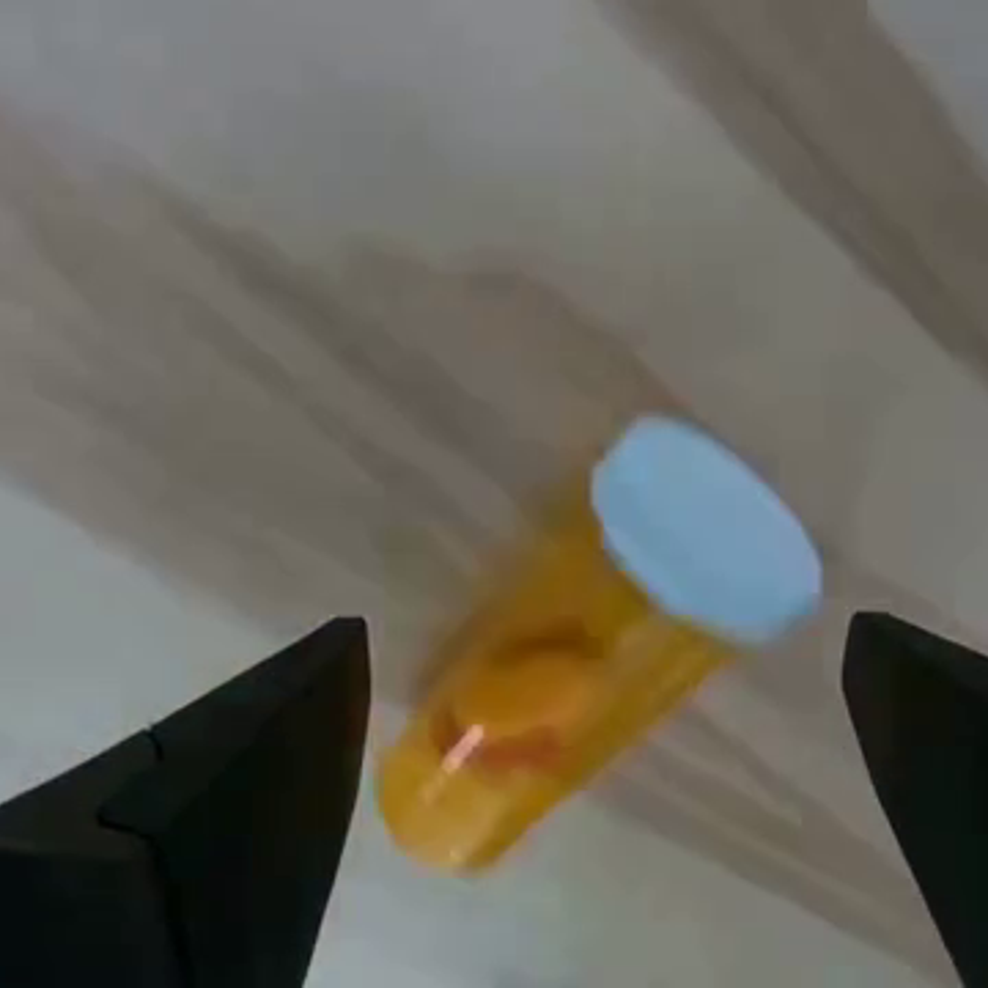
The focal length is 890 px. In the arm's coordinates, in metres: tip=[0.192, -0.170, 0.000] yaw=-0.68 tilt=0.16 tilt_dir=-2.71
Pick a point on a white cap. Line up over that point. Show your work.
White cap: at (709, 544)
Where the gripper would land: (607, 656)
Gap right in the image ≈ 0.011 m
Gap up in the image ≈ 0.014 m
Image right, in the arm's axes = (cos(yaw), sin(yaw)) = (cos(-0.68), sin(-0.68)) = (0.778, -0.629)
Image up, in the arm's axes = (-sin(yaw), cos(yaw)) = (0.629, 0.778)
Move = gap right * image right + gap up * image up = 0.011 * (0.778, -0.629) + 0.014 * (0.629, 0.778) = (0.017, 0.004) m
Target = tip + move = (0.192, -0.170) + (0.017, 0.004) = (0.209, -0.166) m
Distance to move = sqrt(0.017^2 + 0.004^2) = 0.017 m
Lined up to begin with (within 0.02 m)? 0.017 < 0.02, so yes
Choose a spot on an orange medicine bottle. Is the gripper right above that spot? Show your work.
Orange medicine bottle: at (665, 577)
Where the gripper would land: (607, 656)
Gap right in the image ≈ 0.006 m
Gap up in the image ≈ 0.010 m
Image right, in the arm's axes = (cos(yaw), sin(yaw)) = (cos(-0.68), sin(-0.68)) = (0.778, -0.629)
Image up, in the arm's axes = (-sin(yaw), cos(yaw)) = (0.629, 0.778)
Move = gap right * image right + gap up * image up = 0.006 * (0.778, -0.629) + 0.010 * (0.629, 0.778) = (0.011, 0.004) m
Target = tip + move = (0.192, -0.170) + (0.011, 0.004) = (0.203, -0.166) m
Distance to move = sqrt(0.011^2 + 0.004^2) = 0.012 m
Lined up (within 0.02 m)? 0.012 < 0.02, so yes
